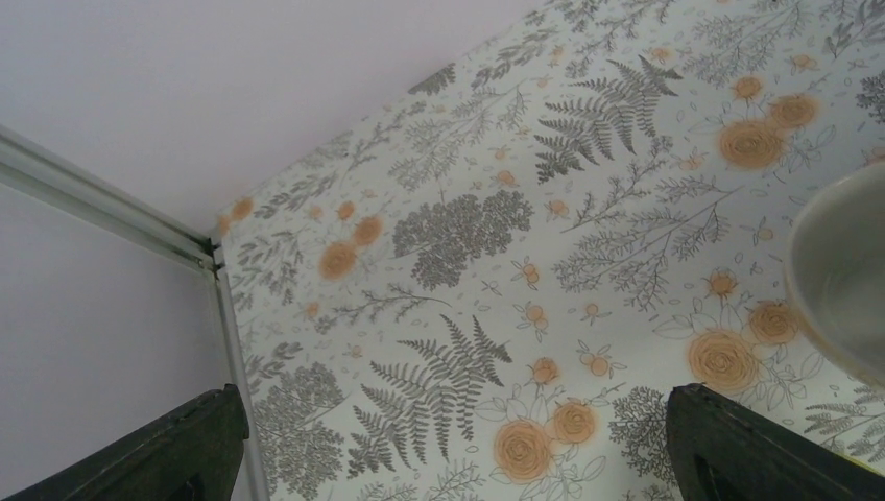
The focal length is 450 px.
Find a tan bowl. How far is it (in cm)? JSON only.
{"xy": [834, 266], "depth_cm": 24.3}
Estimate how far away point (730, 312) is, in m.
0.30
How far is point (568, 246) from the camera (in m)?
0.36
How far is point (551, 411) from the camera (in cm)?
31.8
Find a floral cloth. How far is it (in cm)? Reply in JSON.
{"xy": [505, 263], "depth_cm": 37.6}
